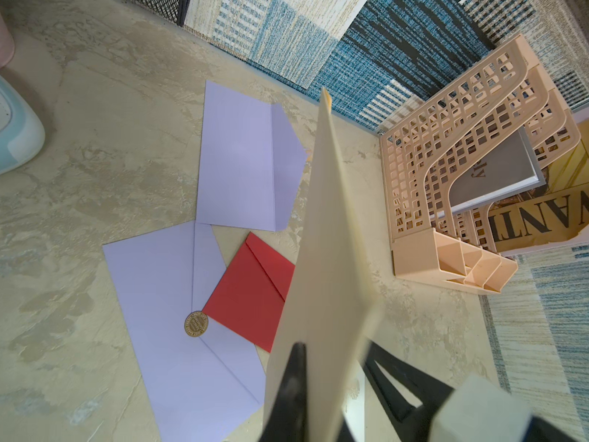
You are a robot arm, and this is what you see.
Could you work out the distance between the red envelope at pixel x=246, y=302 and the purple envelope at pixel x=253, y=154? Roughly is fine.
Around 0.20m.
